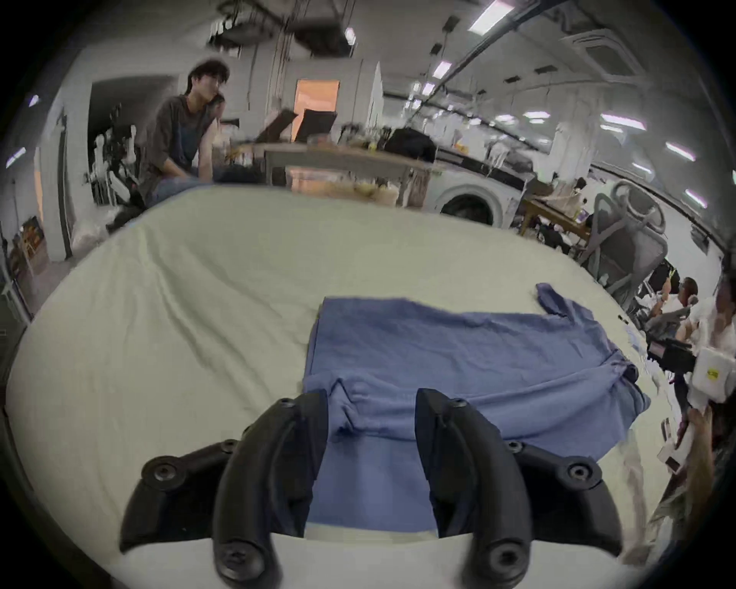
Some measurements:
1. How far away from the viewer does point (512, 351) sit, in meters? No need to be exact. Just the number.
0.26
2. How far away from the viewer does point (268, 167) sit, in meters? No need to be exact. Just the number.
1.00
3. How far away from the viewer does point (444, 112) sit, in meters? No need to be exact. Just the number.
5.30
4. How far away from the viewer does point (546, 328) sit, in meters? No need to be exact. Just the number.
0.31
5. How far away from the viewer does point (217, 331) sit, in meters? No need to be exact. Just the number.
0.22
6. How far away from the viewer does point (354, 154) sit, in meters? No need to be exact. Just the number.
0.78
